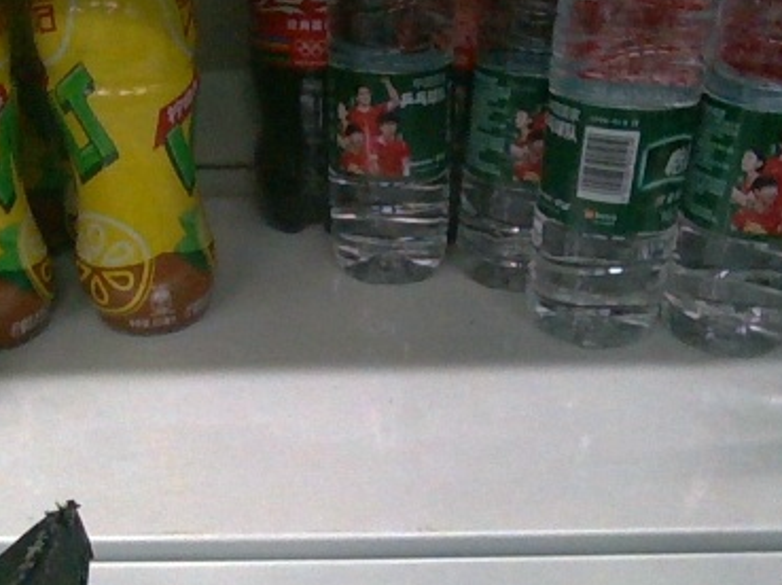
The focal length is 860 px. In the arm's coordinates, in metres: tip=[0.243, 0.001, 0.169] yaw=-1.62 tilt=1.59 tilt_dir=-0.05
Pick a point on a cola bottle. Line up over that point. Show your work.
Cola bottle: at (291, 37)
Spot straight below the gripper: below the image
Gap right in the image ≈ -0.043 m
Gap up in the image ≈ 0.405 m
Image right, in the arm's axes = (cos(yaw), sin(yaw)) = (cos(-1.62), sin(-1.62)) = (-0.049, -0.999)
Image up, in the arm's axes = (-sin(yaw), cos(yaw)) = (0.999, -0.049)
Move = gap right * image right + gap up * image up = -0.043 * (-0.049, -0.999) + 0.405 * (0.999, -0.049) = (0.407, 0.023) m
New position = tip + move = (0.243, 0.001) + (0.407, 0.023) = (0.650, 0.024) m
Length of the move = sqrt(0.407^2 + 0.023^2) = 0.408 m
Lined up to begin with (within 0.02 m)? 0.408 >= 0.02, so no
